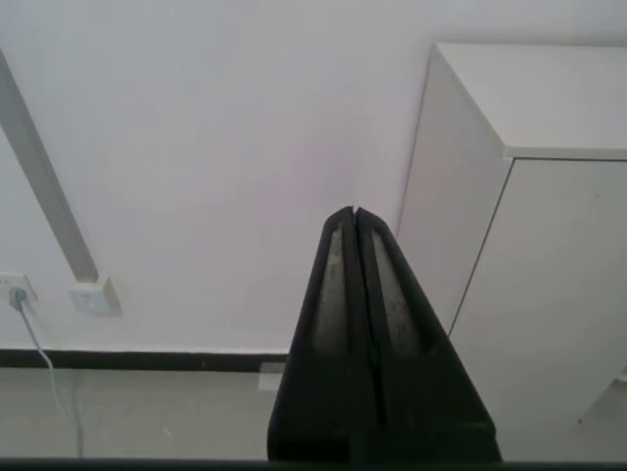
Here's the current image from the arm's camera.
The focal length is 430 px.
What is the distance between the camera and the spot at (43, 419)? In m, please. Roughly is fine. 1.01 meters
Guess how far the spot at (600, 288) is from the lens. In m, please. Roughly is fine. 0.46 meters
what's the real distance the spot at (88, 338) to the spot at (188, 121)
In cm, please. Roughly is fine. 65 centimeters
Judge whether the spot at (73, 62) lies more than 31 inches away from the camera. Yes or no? no
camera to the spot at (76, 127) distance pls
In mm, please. 671 millimeters
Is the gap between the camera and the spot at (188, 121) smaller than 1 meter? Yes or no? yes
